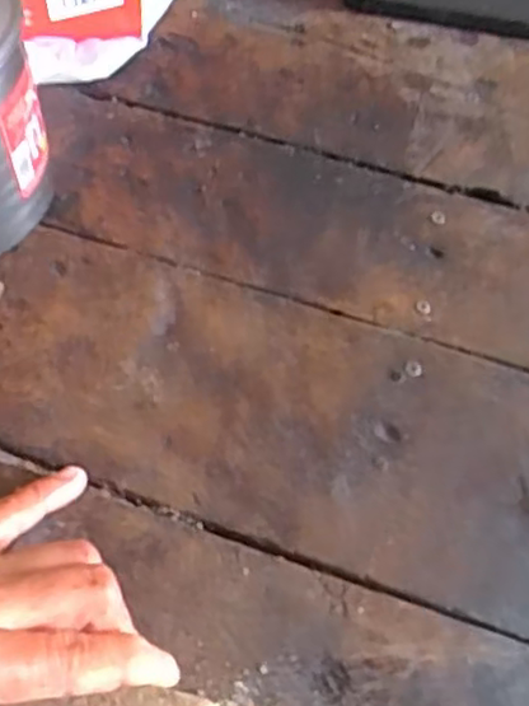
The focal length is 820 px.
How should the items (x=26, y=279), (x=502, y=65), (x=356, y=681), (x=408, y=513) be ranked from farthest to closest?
1. (x=502, y=65)
2. (x=26, y=279)
3. (x=408, y=513)
4. (x=356, y=681)

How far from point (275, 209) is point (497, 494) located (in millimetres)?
171

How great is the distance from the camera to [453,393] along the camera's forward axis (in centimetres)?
36.7

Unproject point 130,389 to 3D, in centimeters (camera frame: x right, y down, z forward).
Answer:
(-5.9, 1.6, 35.9)

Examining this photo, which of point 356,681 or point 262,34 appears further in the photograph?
point 262,34

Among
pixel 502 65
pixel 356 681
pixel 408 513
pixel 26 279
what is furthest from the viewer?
pixel 502 65

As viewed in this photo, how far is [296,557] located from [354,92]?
0.859 feet

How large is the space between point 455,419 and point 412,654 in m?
0.100

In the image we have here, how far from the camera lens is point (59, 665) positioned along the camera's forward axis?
0.821ft

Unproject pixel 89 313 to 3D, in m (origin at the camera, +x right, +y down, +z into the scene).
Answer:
(-0.082, -0.019, 0.377)

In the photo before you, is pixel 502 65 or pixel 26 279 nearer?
pixel 26 279

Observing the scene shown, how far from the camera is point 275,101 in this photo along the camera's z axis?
44.8 centimetres

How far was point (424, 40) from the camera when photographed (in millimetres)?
477

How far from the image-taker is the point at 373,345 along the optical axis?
0.377 metres

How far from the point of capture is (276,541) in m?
0.331

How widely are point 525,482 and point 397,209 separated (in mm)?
148

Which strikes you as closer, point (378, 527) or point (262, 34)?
point (378, 527)

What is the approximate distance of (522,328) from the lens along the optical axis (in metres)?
0.383

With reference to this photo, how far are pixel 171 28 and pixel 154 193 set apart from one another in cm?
12.3

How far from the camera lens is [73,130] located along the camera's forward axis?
1.422 feet

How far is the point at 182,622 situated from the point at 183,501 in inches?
1.84

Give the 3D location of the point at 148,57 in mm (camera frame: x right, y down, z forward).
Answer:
(-67, -170, 458)

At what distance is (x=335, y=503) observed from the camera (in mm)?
339
